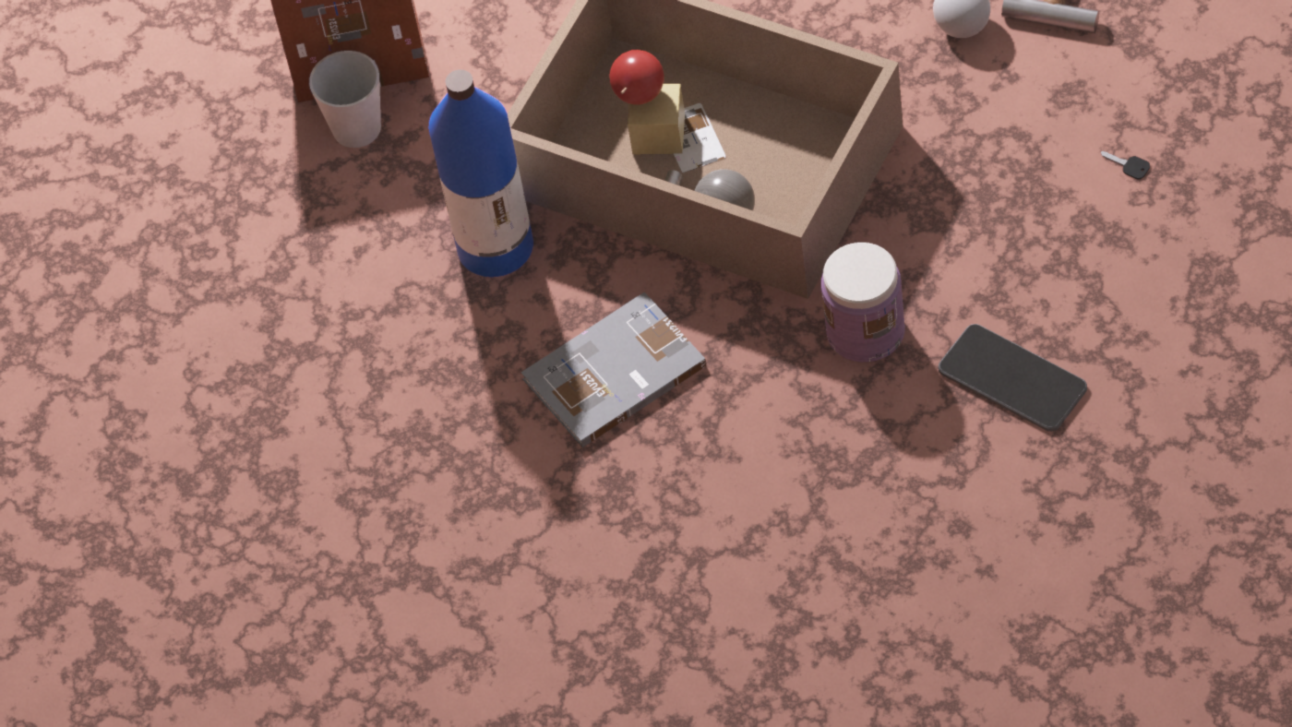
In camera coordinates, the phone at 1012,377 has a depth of 16 feet.
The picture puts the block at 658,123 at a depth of 16 feet.
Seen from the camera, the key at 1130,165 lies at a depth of 16 feet.
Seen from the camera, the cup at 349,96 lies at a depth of 16 feet.
